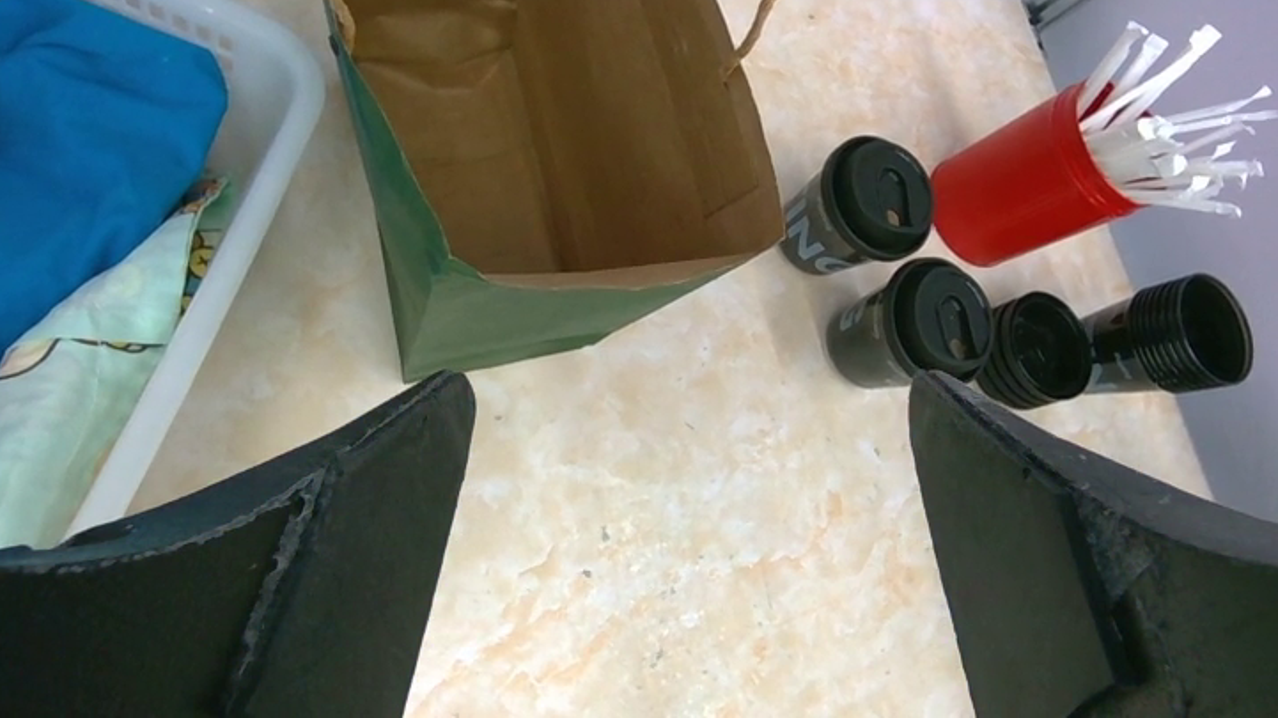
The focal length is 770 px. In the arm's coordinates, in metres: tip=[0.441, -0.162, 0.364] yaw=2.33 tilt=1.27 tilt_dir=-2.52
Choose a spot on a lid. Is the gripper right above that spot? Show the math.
Lid: pixel (943, 327)
Going straight down, the gripper lands at: (442, 520)
Error right in the picture ≈ 0.290 m
Error up in the picture ≈ 0.126 m
Picture right, in the arm's axes = (cos(yaw), sin(yaw)) = (cos(2.33), sin(2.33)) = (-0.688, 0.725)
Picture up, in the arm's axes = (-sin(yaw), cos(yaw)) = (-0.725, -0.688)
Move = error right × picture right + error up × picture up = 0.290 × (-0.688, 0.725) + 0.126 × (-0.725, -0.688) = (-0.291, 0.124) m
New position = tip + move = (0.441, -0.162) + (-0.291, 0.124) = (0.150, -0.038) m
Distance to move = √((-0.291)² + 0.124²) = 0.316 m
Lined up (within 0.02 m)? 0.316 ≥ 0.02, so no
